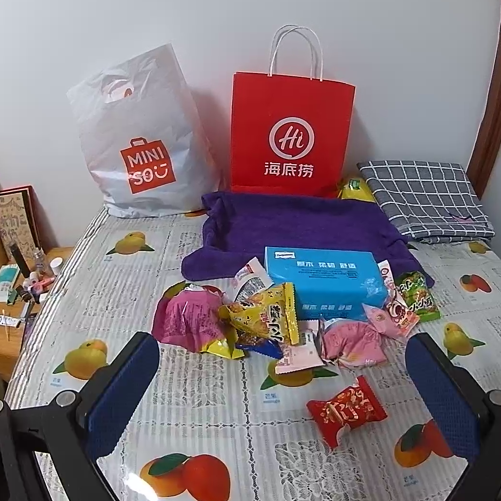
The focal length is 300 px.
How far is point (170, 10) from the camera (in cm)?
41.0
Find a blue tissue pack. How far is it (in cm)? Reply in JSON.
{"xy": [331, 282], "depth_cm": 35.0}
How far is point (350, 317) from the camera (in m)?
0.370
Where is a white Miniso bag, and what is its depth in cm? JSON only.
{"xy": [142, 137], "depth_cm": 43.4}
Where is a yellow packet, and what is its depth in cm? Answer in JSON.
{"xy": [265, 315], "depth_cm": 29.5}
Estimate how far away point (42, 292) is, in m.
0.558
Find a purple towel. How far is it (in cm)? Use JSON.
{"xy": [244, 223], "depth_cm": 54.0}
